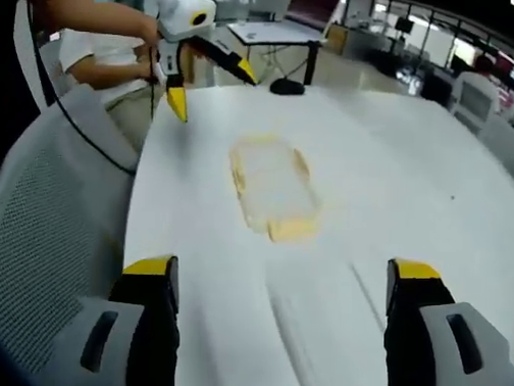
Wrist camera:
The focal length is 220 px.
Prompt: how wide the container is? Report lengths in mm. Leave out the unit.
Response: 116

